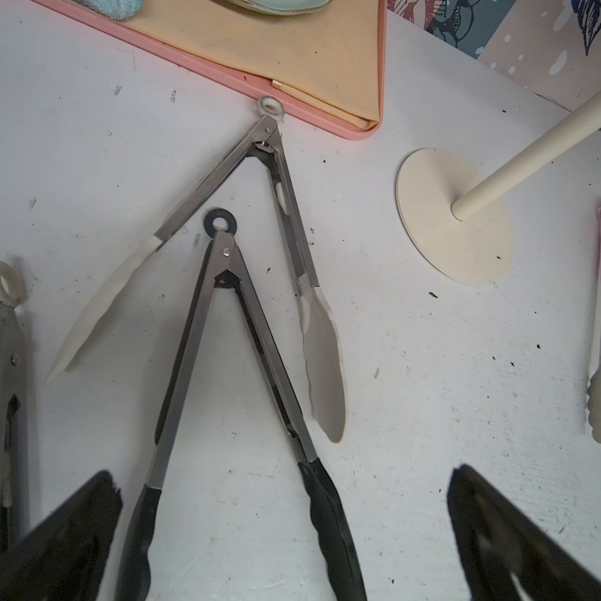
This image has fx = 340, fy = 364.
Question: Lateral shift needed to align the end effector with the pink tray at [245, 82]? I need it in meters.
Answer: 0.027 m to the left

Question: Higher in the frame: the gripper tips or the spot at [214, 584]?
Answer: the gripper tips

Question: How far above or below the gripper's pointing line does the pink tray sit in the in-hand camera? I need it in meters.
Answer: 0.108 m up

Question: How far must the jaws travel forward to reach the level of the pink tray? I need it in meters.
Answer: ~0.267 m

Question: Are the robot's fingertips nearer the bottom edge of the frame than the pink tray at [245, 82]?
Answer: yes

